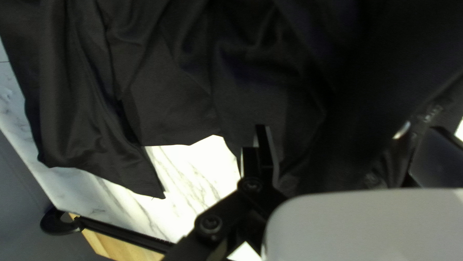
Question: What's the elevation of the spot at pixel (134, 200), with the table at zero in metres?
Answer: 0.000m.

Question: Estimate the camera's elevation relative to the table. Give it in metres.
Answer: 0.200m.

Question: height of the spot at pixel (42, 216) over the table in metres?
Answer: 0.019m.

